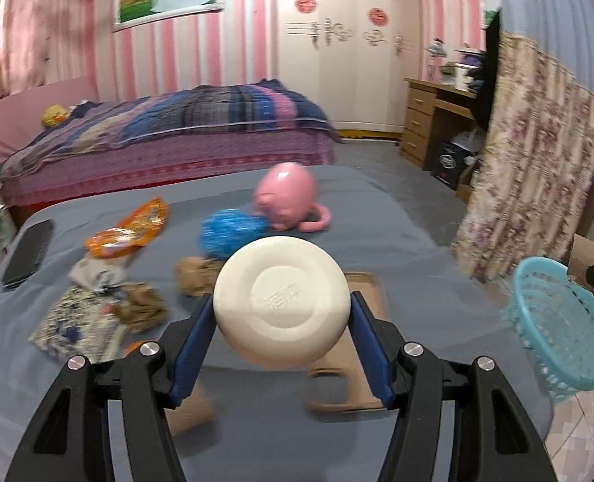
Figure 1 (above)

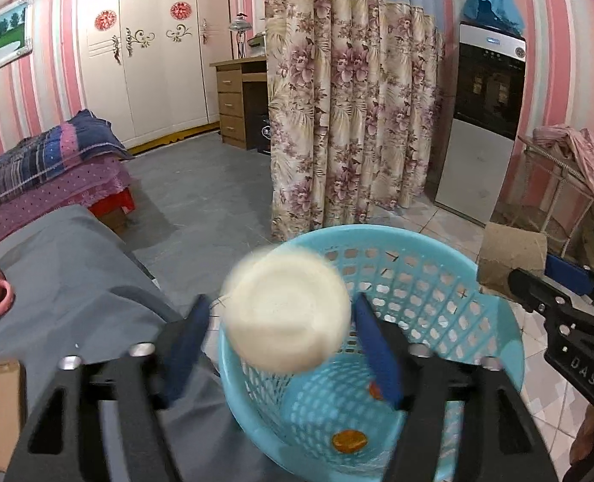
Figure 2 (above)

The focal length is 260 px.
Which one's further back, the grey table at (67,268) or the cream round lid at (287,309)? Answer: grey table
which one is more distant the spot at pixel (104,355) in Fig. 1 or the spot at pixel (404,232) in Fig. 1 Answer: spot at pixel (404,232) in Fig. 1
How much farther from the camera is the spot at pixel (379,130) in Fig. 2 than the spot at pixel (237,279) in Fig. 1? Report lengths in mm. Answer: 758
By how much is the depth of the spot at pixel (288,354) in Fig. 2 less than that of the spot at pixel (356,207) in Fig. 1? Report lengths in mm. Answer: 307
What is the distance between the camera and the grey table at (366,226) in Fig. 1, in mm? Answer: 362
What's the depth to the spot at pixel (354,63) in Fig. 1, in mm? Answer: 2135
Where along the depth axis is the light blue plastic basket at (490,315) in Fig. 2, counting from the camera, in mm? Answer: 192
